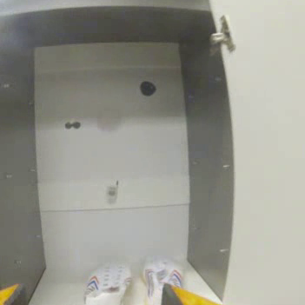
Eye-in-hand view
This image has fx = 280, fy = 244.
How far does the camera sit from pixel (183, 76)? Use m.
About 0.673 meters.
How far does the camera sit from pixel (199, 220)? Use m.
About 0.582 meters.
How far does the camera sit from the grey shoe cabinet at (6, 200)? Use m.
About 0.395 meters.
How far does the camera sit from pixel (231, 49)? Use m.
About 0.388 meters.
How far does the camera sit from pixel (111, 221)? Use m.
About 0.636 meters.
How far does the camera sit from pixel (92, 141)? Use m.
About 0.643 meters.
